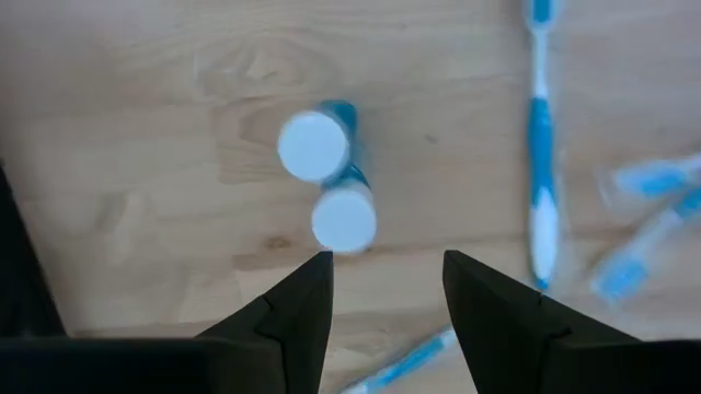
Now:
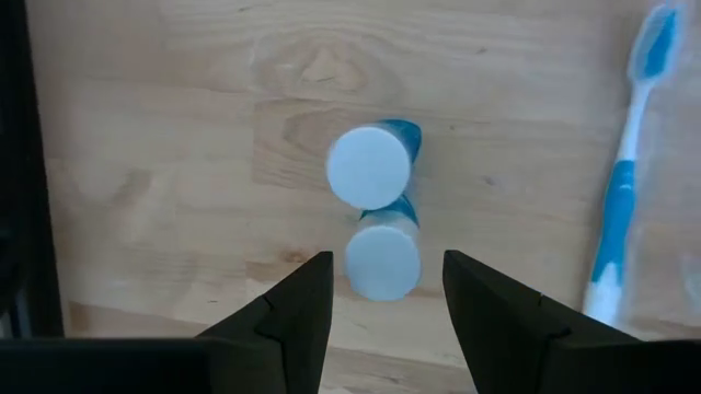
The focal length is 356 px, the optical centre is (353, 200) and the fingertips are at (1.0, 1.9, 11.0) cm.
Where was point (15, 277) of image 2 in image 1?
[17, 318]
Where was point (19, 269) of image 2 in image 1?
[19, 308]
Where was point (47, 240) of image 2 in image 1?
[39, 280]
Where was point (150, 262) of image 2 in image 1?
[142, 276]
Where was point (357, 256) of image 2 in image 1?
[320, 225]
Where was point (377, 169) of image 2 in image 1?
[320, 144]
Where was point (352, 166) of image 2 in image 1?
[300, 150]
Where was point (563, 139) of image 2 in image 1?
[484, 89]
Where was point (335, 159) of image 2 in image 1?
[285, 143]
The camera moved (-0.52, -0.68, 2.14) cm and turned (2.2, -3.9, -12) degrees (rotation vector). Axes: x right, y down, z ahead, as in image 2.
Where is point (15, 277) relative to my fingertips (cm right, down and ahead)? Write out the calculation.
Same point in image 1: (17, 318)
Lens distortion: small
Corrected for the turn = (17, 318) rotated by (-2.2, 3.9, 12) degrees = (40, 259)
Parallax in x = 40 − 15 = 25 px
Pixels from centre = 40 − 353 = -313 px
Depth = (focal length × move right − pixels from centre × move ahead) ÷ parallax = (356 × (-0.52) − (-313) × 2.14) ÷ 25 = (-185.12 − (-669.82)) ÷ 25 = 484.7 ÷ 25 = 19.4 cm
Right of the camera ≈ -18.6 cm
Down from the camera ≈ 4.3 cm
From the fingertips = (right, down, depth) − fingertips = (-18.6, 4.3, 19.4) − (1.0, 1.9, 11.0) = (-19.6, 2.4, 8.4) cm
Is that point where the fingertips would close? no
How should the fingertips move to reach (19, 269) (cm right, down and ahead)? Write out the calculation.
Same point in image 1: (19, 308)
Lens distortion: small
Corrected for the turn = (19, 308) rotated by (-2.2, 3.9, 12) degrees = (44, 250)
Parallax in x = 44 − 19 = 25 px
Pixels from centre = 44 − 353 = -309 px
Depth = (focal length × move right − pixels from centre × move ahead) ÷ parallax = (356 × (-0.52) − (-309) × 2.14) ÷ 25 = (-185.12 − (-661.26)) ÷ 25 = 476.14 ÷ 25 = 19.0 cm
Right of the camera ≈ -18.1 cm
Down from the camera ≈ 3.8 cm
From the fingertips = (right, down, depth) − fingertips = (-18.1, 3.8, 19.0) − (1.0, 1.9, 11.0) = (-19.1, 1.9, 8.0) cm
Is that point where the fingertips would close? no
